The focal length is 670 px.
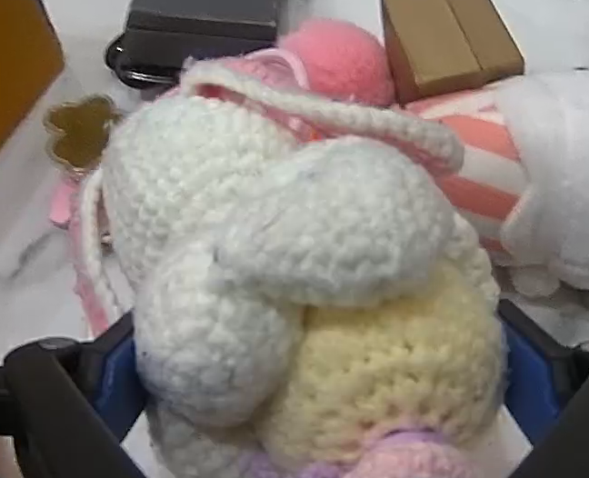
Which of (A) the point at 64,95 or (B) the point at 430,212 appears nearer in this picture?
(B) the point at 430,212

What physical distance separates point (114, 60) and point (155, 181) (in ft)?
0.76

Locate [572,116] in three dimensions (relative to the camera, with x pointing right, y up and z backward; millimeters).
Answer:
(87, 37, -200)

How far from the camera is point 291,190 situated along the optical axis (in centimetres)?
10.3

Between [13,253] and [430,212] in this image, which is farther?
[13,253]

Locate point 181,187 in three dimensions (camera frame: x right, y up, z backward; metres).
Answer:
(-0.023, 0.010, -0.137)

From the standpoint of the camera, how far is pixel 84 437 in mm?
73

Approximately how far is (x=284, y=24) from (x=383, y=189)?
27.8 centimetres

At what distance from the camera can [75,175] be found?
0.996 feet

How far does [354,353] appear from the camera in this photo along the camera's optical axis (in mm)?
101

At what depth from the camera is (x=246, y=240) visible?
0.10 metres

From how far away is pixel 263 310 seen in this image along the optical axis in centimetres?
10.2

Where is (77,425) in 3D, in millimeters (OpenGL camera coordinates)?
(-25, -22, -75)

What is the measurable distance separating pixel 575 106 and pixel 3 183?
271mm

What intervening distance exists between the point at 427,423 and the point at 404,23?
0.630ft

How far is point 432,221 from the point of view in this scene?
10.3 cm

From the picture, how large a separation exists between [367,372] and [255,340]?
0.056 ft

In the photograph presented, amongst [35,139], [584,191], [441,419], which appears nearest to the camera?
[441,419]

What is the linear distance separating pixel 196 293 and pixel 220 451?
0.092ft

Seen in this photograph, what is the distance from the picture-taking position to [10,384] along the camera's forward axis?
86mm

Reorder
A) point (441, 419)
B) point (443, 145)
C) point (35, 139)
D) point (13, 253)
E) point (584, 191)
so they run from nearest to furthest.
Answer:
point (441, 419) < point (443, 145) < point (584, 191) < point (13, 253) < point (35, 139)

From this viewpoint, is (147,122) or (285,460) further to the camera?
(147,122)

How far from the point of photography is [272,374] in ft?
0.34
